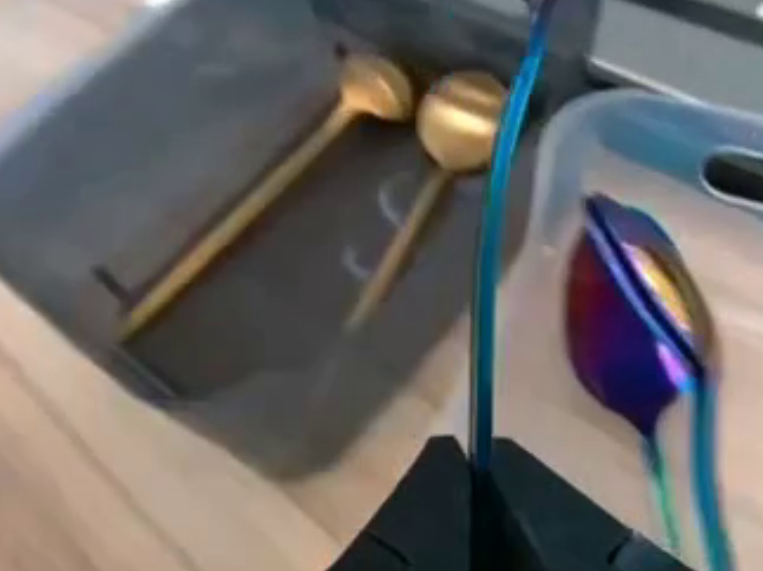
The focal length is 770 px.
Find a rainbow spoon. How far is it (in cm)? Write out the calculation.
Position in the image: (638, 326)
Edges: (596, 397), (714, 387)
Size in pixels = √((714 − 596)² + (397 − 387)²) = 118 px
True size ≈ 3.6 cm
Depth = focal length × true size / size in pixels = 770 × 3.6 / 118 = 23.5 cm
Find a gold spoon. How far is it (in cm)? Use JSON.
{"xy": [376, 95], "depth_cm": 34.3}
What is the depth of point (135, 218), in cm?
31.7
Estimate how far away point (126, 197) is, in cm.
31.0
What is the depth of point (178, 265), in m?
0.33
